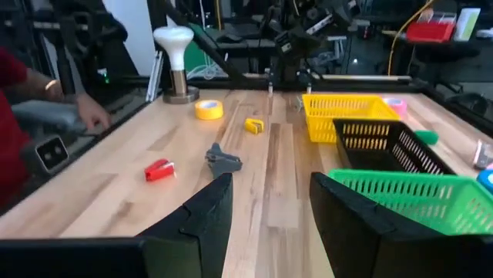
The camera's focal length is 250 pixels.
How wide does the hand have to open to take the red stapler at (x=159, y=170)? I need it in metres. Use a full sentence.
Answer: The estimated width of the red stapler at (x=159, y=170) is 0.027 m.
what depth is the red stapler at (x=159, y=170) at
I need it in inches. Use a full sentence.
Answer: The camera sees the red stapler at (x=159, y=170) at a depth of 14.1 in.
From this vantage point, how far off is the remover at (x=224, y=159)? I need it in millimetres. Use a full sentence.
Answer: From where the picture was taken, the remover at (x=224, y=159) is about 367 mm away.
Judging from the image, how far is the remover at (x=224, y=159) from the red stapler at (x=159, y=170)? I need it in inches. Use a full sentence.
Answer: From the remover at (x=224, y=159) to the red stapler at (x=159, y=170) it is 3.7 in.
